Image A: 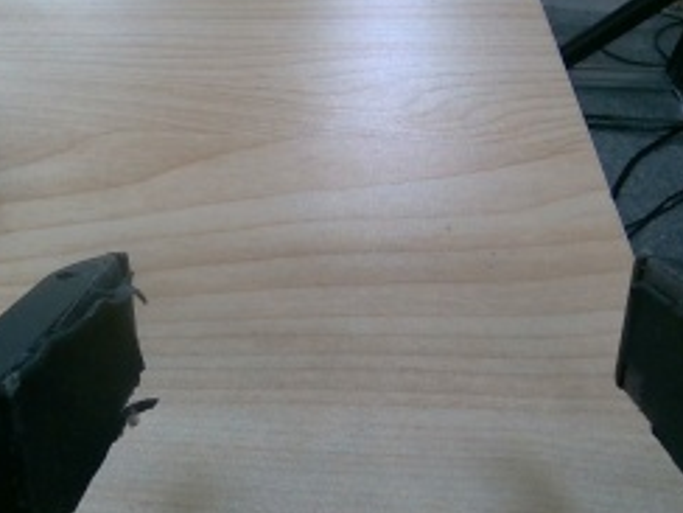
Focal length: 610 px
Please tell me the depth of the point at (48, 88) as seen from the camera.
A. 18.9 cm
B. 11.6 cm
A
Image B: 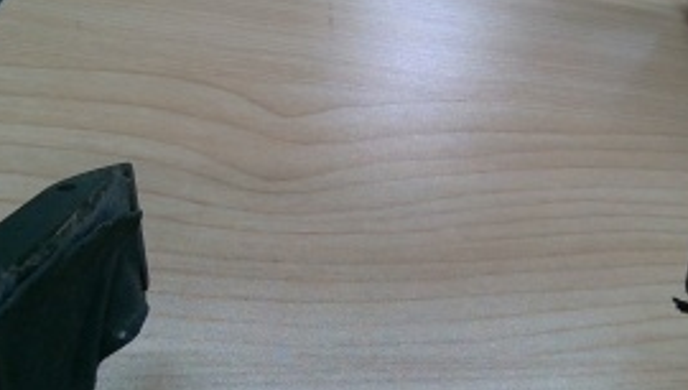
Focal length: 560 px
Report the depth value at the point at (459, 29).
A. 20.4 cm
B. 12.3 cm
A
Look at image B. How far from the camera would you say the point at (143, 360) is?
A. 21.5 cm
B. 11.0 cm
B
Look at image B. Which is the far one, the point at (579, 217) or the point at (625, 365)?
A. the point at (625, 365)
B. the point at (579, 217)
B
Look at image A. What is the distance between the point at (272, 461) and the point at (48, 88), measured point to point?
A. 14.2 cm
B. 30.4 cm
A
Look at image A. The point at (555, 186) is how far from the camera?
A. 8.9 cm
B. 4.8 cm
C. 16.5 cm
C
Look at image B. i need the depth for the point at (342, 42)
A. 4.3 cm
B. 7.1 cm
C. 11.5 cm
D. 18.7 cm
D
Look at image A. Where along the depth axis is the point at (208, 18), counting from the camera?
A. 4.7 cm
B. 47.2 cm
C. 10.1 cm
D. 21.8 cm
D
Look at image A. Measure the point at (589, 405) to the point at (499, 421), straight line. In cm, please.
1.9 cm
